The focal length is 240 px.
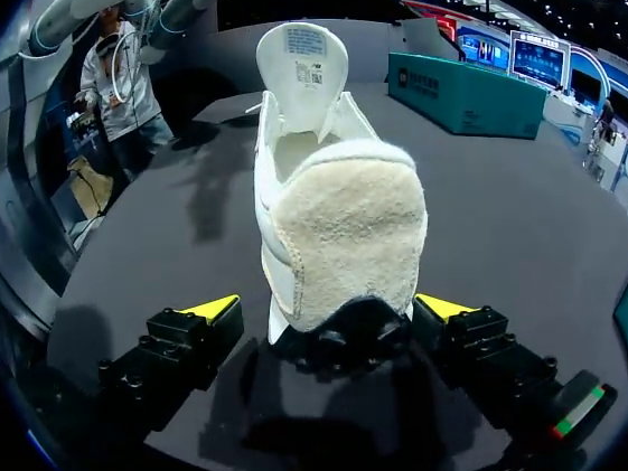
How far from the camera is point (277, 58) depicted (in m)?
0.138

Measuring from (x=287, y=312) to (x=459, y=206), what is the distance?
0.218m

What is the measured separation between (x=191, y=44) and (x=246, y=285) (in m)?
2.787

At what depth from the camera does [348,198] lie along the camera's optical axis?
59mm

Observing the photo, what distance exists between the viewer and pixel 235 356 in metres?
0.137

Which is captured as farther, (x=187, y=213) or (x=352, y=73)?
(x=352, y=73)

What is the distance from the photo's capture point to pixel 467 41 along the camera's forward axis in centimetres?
341.7

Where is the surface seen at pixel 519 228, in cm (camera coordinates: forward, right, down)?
(18.2, 21.8, -0.1)

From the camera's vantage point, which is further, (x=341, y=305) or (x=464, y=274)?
(x=464, y=274)

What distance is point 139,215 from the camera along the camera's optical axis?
26.2 cm

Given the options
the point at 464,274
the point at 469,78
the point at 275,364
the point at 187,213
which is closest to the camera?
the point at 275,364

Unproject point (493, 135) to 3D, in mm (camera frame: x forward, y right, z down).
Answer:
(362, 377, -203)

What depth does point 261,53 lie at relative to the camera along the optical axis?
13.1 centimetres

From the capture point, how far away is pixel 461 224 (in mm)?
199

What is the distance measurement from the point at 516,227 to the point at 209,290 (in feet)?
0.991

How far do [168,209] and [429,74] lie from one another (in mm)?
542

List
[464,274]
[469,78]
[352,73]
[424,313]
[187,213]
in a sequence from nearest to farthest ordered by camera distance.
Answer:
[424,313] → [464,274] → [187,213] → [469,78] → [352,73]

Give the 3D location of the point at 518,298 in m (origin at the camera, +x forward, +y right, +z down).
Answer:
(0.133, 0.163, 0.056)

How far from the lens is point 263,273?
0.608ft

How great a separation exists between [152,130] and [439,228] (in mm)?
1319

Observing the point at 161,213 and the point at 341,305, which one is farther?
the point at 161,213

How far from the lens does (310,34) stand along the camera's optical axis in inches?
4.64

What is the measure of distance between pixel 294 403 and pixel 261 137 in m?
0.157
